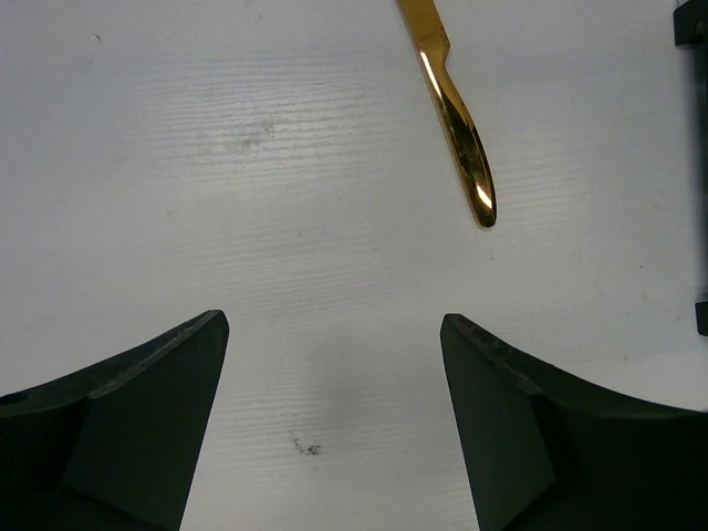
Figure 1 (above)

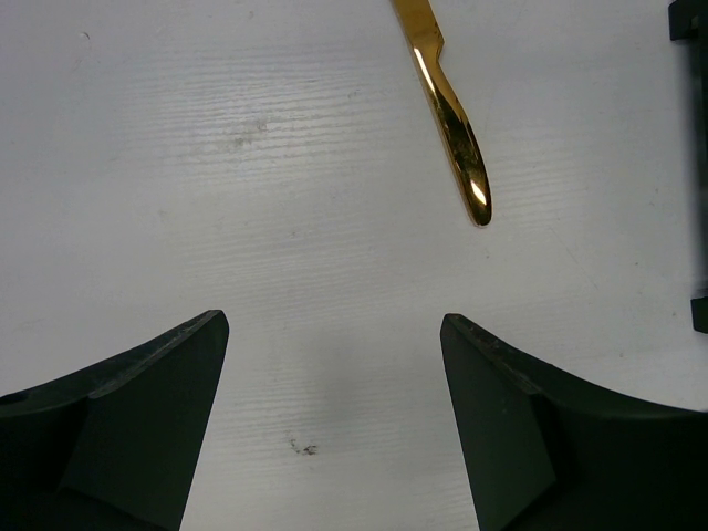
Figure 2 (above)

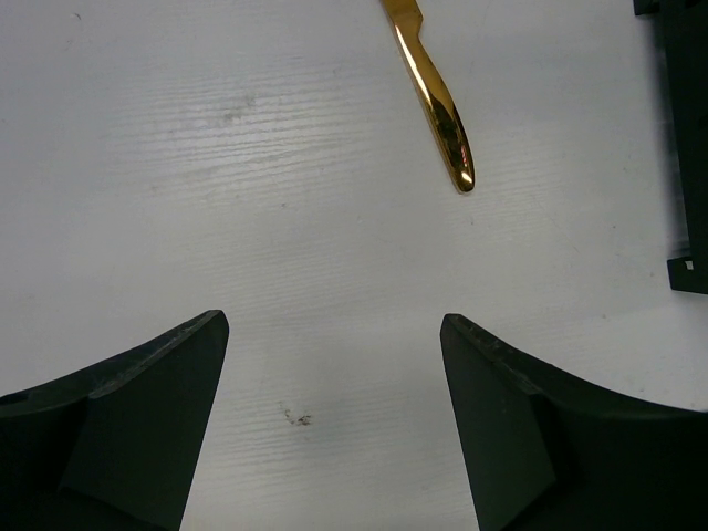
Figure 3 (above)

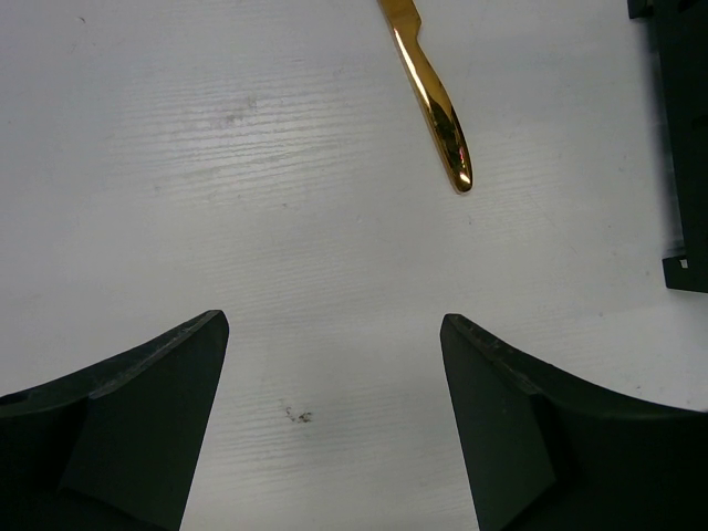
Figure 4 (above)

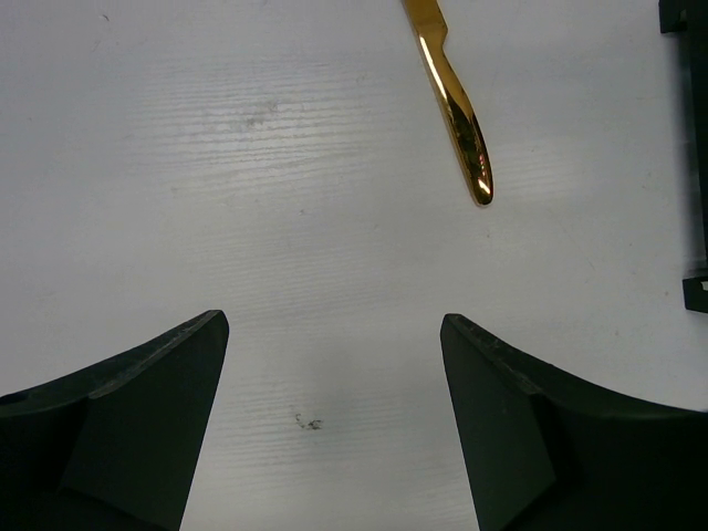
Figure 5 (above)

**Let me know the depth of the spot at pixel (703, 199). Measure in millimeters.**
Roughly 240 millimeters

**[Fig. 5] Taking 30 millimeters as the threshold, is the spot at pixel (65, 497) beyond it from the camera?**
Yes

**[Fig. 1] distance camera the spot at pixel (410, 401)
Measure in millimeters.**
Roughly 257 millimeters

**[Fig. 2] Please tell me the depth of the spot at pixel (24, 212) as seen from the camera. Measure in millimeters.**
Roughly 244 millimeters

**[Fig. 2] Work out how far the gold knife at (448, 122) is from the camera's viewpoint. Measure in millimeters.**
Roughly 238 millimeters

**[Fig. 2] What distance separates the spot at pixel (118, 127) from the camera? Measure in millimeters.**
Roughly 240 millimeters

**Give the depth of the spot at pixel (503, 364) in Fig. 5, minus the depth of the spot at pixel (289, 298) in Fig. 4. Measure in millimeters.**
-164 millimeters

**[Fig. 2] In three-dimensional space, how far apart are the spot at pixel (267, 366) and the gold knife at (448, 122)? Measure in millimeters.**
Roughly 173 millimeters

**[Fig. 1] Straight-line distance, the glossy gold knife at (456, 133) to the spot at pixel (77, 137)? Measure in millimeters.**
Roughly 215 millimeters

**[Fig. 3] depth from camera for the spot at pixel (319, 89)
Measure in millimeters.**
Roughly 250 millimeters

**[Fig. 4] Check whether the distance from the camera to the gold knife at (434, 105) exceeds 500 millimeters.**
No

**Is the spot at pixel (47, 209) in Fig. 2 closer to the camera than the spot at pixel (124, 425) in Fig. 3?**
No

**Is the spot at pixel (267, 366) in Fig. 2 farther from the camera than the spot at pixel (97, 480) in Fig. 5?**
Yes

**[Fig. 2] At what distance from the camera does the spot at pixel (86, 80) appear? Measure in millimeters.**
Roughly 238 millimeters

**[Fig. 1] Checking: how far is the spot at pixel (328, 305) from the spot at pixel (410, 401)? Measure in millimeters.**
Roughly 75 millimeters

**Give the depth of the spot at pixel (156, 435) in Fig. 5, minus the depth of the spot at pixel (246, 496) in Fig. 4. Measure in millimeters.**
-167 millimeters

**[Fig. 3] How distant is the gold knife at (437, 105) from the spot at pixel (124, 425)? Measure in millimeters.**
Roughly 229 millimeters

